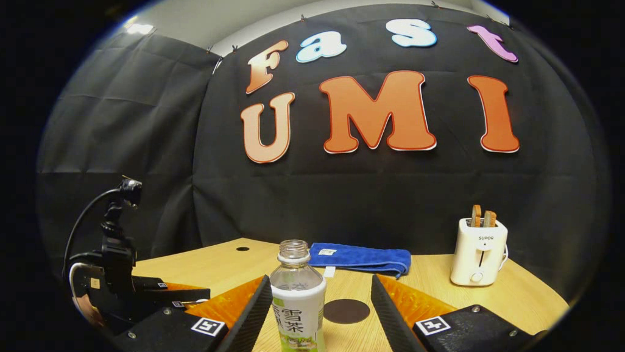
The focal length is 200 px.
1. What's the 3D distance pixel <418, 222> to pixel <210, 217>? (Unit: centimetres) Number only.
96.9
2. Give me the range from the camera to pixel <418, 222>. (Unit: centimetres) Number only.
51.5
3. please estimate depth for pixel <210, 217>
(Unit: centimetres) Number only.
93.1
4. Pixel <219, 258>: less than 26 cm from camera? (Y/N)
N
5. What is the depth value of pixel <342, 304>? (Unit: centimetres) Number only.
31.1
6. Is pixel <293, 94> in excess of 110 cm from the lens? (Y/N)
N
